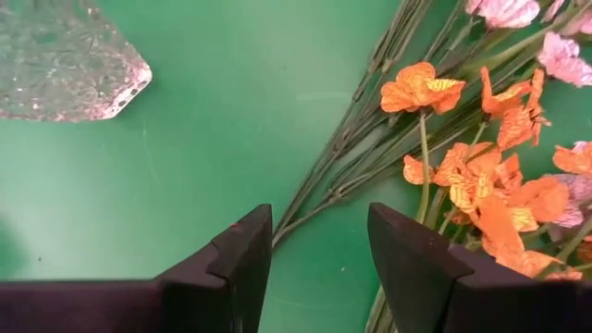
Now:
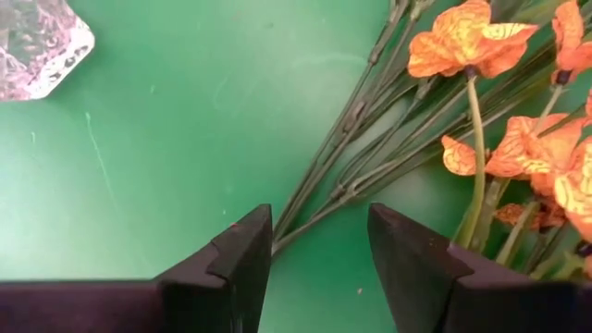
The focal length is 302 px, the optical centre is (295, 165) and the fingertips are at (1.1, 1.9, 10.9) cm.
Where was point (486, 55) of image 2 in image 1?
[433, 100]
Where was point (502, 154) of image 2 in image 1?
[443, 169]
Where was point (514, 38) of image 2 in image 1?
[452, 89]
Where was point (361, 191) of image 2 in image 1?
[344, 194]
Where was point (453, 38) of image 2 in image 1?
[411, 86]
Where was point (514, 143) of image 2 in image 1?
[449, 163]
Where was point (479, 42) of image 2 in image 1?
[428, 90]
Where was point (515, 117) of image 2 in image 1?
[457, 143]
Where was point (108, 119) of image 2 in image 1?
[158, 134]
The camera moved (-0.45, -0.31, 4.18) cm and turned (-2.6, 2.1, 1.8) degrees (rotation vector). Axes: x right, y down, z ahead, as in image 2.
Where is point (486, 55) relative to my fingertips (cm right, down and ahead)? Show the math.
Match in image 1: (433, 100)
Lens distortion: small
Without the rotation = (433, 100) rotated by (2.6, -2.1, -1.8) degrees = (419, 83)
Parallax in x = 419 - 486 = -67 px
Pixels from centre = 419 - 295 = 124 px
Depth = (focal length * move right - pixels from centre * move ahead) / parallax = (302 * (-0.45) - 124 * 4.18) / (-67) = (-135.9 - 518.32) / (-67) = -654.22 / (-67) = 9.8 cm
Right of the camera = (x - centre x) * depth / focal length = (486 - 295) * 9.8 / 302 = 6.2 cm
Down from the camera = (y - centre y) * depth / focal length = (55 - 165) * 9.8 / 302 = -3.6 cm
Offset = (right, down, depth) - fingertips = (6.2, -3.6, 9.8) - (1.1, 1.9, 10.9) = (5.1, -5.5, -1.1) cm
Would the fingertips close on that exact spot? no
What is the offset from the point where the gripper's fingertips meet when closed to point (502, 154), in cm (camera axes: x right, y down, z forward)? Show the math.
Match in image 1: (443, 169)
Lens distortion: small
Without the rotation = (443, 169) rotated by (2.6, -2.1, -1.8) degrees = (429, 151)
Parallax in x = 429 - 502 = -73 px
Pixels from centre = 429 - 295 = 134 px
Depth = (focal length * move right - pixels from centre * move ahead) / parallax = (302 * (-0.45) - 134 * 4.18) / (-73) = (-135.9 - 560.12) / (-73) = -696.02 / (-73) = 9.5 cm
Right of the camera = (x - centre x) * depth / focal length = (502 - 295) * 9.5 / 302 = 6.5 cm
Down from the camera = (y - centre y) * depth / focal length = (154 - 165) * 9.5 / 302 = -0.3 cm
Offset = (right, down, depth) - fingertips = (6.5, -0.3, 9.5) - (1.1, 1.9, 10.9) = (5.4, -2.2, -1.4) cm
Would the fingertips close on that exact spot? no
